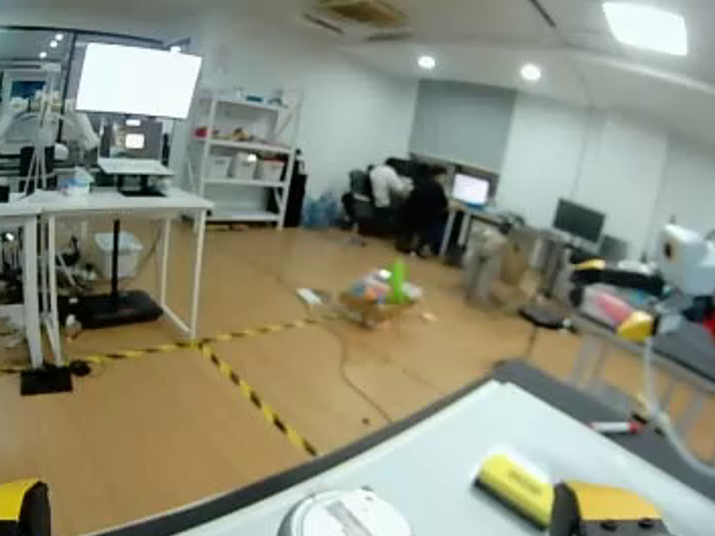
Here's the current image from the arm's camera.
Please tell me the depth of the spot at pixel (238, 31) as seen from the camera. ~4283 mm
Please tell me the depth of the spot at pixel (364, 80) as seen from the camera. ~5326 mm
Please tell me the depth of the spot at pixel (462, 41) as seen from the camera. ~3899 mm
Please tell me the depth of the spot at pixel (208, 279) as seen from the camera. ~3027 mm
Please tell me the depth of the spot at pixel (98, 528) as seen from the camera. ~910 mm
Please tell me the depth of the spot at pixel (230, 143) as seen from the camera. ~4327 mm
